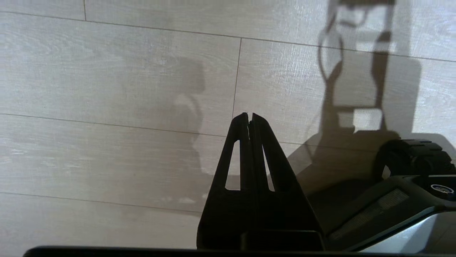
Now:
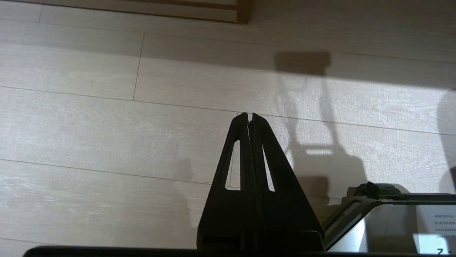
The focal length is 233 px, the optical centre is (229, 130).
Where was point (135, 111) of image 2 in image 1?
[93, 38]
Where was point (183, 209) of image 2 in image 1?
[176, 162]
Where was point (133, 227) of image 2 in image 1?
[121, 180]
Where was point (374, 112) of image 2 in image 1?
[441, 37]
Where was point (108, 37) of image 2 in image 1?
out of view
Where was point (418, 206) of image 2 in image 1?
out of view
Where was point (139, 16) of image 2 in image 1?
out of view
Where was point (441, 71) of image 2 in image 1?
out of view
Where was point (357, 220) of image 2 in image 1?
[402, 225]
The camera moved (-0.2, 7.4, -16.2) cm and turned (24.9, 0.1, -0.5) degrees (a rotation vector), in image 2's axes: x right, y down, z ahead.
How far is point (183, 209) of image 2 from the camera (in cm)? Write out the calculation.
In image 1: (176, 162)
Lens distortion: small
Corrected for the turn = (176, 162) rotated by (-24.9, -0.1, 0.5) degrees = (165, 279)
Disparity in y = 279 − 209 = 70 px
Pixels from centre = 279 − 130 = 149 px
Depth = (focal length × move down − pixels from centre × move ahead) / disparity = (233 × 7.4 − 149 × (-16.2)) / 70 = (1724.2 − (-2413.8)) / 70 = 4138 / 70 = 59.1 cm
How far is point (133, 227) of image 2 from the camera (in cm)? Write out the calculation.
In image 1: (121, 180)
Lens distortion: small
Corrected for the turn = (121, 180) rotated by (-24.9, -0.1, 0.5) degrees = (95, 304)
Disparity in y = 304 − 227 = 77 px
Pixels from centre = 304 − 130 = 174 px
Depth = (focal length × move down − pixels from centre × move ahead) / disparity = (233 × 7.4 − 174 × (-16.2)) / 77 = (1724.2 − (-2818.8)) / 77 = 4543 / 77 = 59.0 cm
